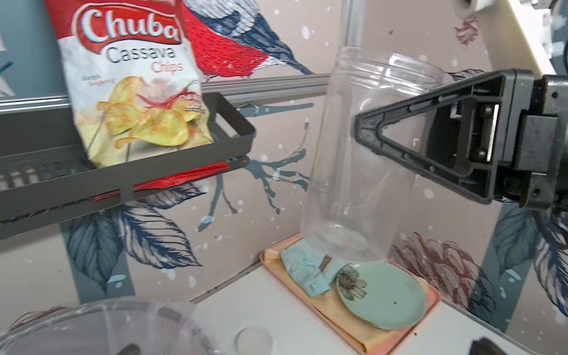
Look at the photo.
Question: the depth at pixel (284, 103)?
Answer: 29.8 inches

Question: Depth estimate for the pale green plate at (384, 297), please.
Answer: 27.8 inches

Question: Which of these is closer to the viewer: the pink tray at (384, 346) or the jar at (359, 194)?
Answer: the jar

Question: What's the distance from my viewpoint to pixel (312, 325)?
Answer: 25.7 inches

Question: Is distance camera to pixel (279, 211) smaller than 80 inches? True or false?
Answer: true

